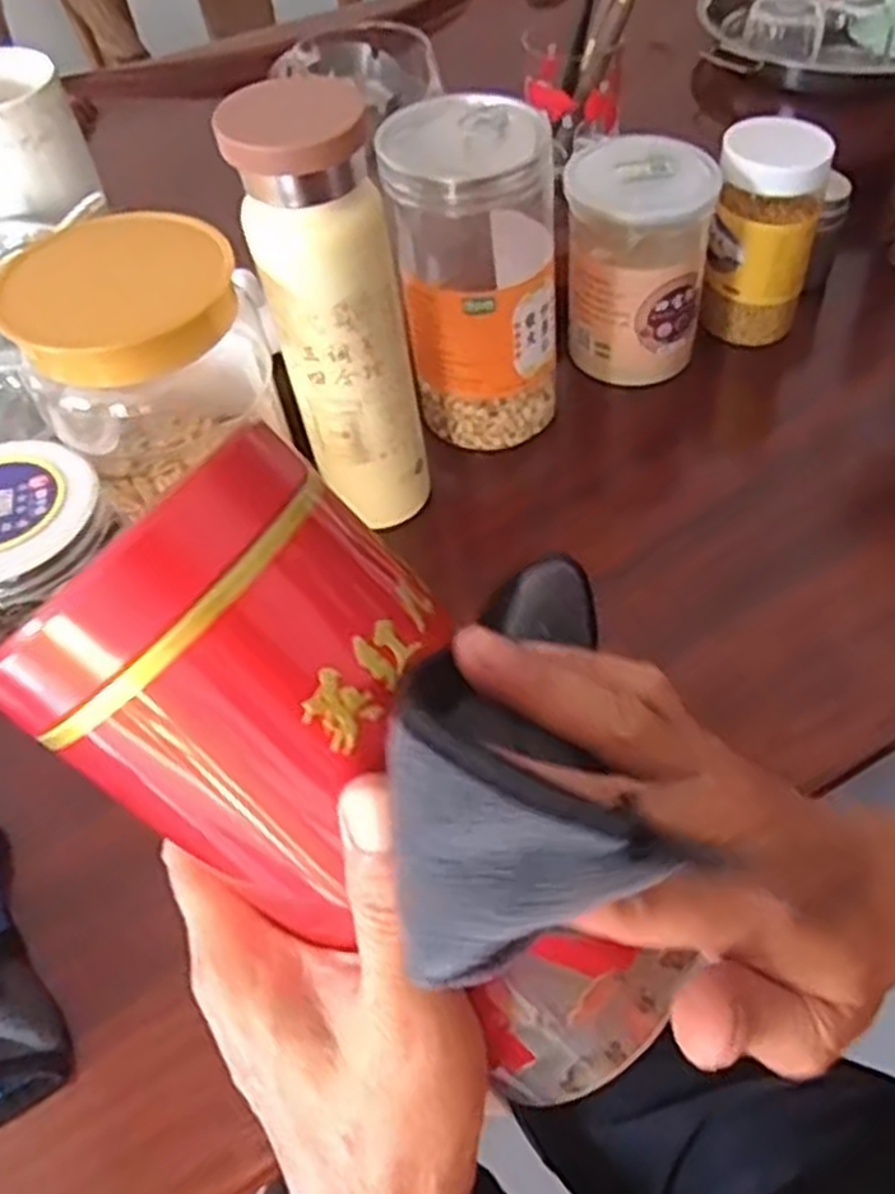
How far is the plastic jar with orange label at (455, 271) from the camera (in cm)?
48.5
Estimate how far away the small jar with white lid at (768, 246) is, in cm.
55.3
